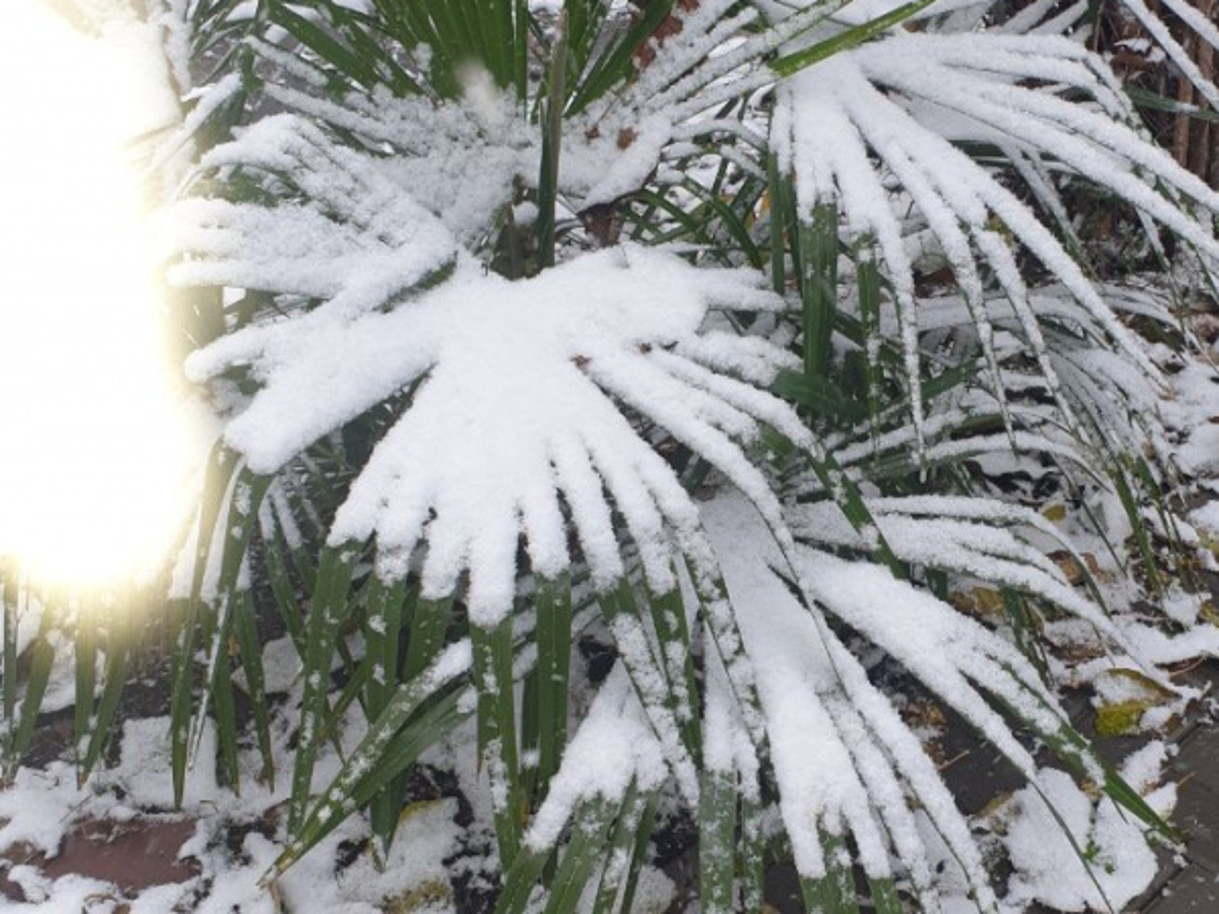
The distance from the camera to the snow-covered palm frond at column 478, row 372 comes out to 1.84 m.
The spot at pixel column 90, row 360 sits 1.90 m from the camera.
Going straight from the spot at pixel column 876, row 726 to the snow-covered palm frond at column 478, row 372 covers 0.42 m.
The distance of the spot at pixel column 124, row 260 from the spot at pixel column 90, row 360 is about 0.09 m.
